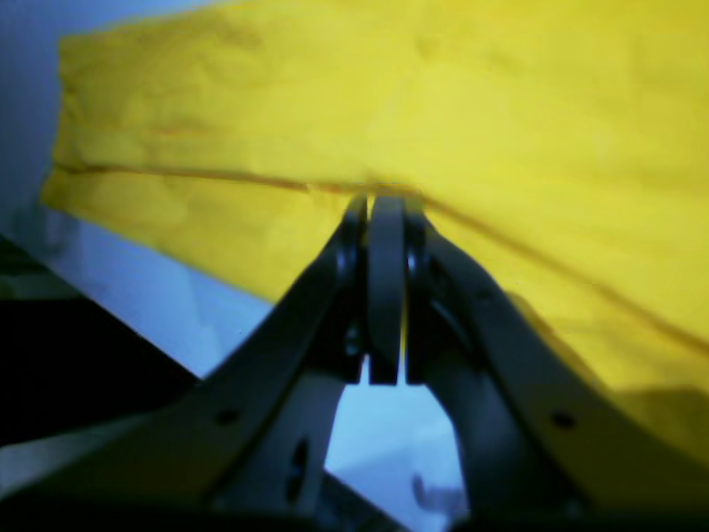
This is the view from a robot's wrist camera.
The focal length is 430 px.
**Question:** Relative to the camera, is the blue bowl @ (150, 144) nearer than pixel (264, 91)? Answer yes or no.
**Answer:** I can't tell, because I don't see any blue bowl.

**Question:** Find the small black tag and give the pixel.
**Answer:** I'd need a view that shows the small black tag, and this one doesn't.

